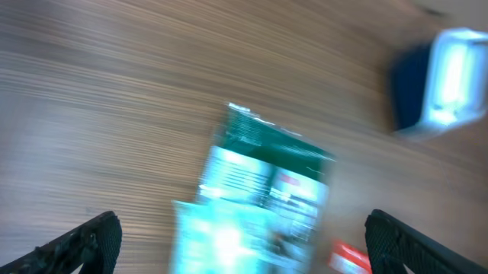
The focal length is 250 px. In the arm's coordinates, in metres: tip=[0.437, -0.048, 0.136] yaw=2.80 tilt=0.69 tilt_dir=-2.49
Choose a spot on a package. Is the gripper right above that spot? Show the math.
Package: at (259, 189)
Going straight down, the gripper lands at: (178, 188)
Gap right in the picture ≈ 0.079 m
Gap up in the picture ≈ -0.003 m
Picture right, in the arm's axes = (cos(yaw), sin(yaw)) = (cos(2.80), sin(2.80)) = (-0.942, 0.335)
Picture up, in the arm's axes = (-sin(yaw), cos(yaw)) = (-0.335, -0.942)
Move = gap right * picture right + gap up * picture up = 0.079 * (-0.942, 0.335) + (-0.003) * (-0.335, -0.942) = (-0.073, 0.029) m
New position = tip + move = (0.437, -0.048) + (-0.073, 0.029) = (0.364, -0.019) m
Distance to move = sqrt((-0.073)^2 + 0.029^2) = 0.079 m
Lined up (within 0.02 m)? 0.079 >= 0.02, so no
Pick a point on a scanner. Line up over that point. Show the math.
Scanner: at (451, 76)
Going straight down, the gripper lands at: (178, 188)
Gap right in the picture ≈ 0.305 m
Gap up in the picture ≈ 0.132 m
Picture right, in the arm's axes = (cos(yaw), sin(yaw)) = (cos(2.80), sin(2.80)) = (-0.942, 0.335)
Picture up, in the arm's axes = (-sin(yaw), cos(yaw)) = (-0.335, -0.942)
Move = gap right * picture right + gap up * picture up = 0.305 * (-0.942, 0.335) + 0.132 * (-0.335, -0.942) = (-0.332, -0.022) m
New position = tip + move = (0.437, -0.048) + (-0.332, -0.022) = (0.105, -0.070) m
Distance to move = sqrt((-0.332)^2 + (-0.022)^2) = 0.333 m
Lined up before the move (within 0.02 m)? 0.333 >= 0.02, so no
